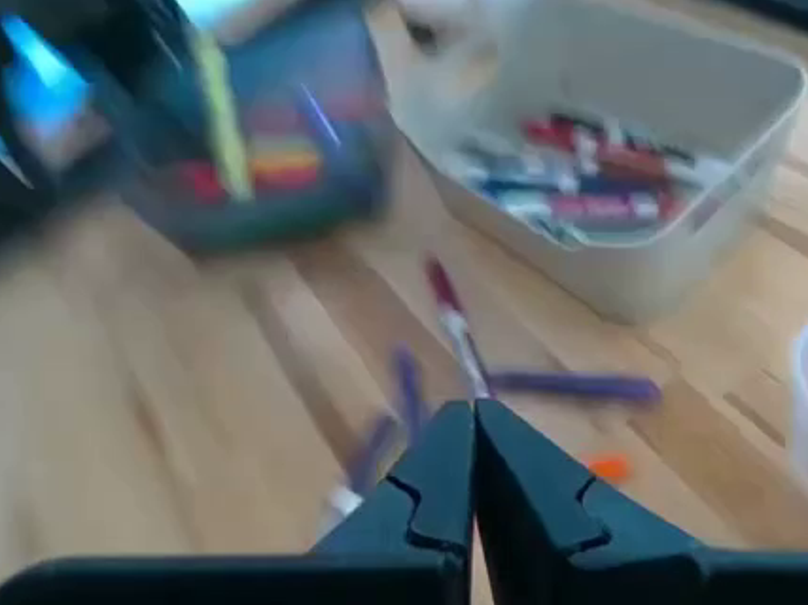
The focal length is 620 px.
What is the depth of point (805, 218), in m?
0.334
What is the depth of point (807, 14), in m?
0.395
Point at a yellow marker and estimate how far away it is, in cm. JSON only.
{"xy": [210, 59], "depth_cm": 48.2}
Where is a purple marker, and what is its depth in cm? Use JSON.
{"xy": [610, 386], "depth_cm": 31.3}
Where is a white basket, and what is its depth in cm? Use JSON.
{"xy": [602, 55], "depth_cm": 38.6}
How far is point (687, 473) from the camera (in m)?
0.286
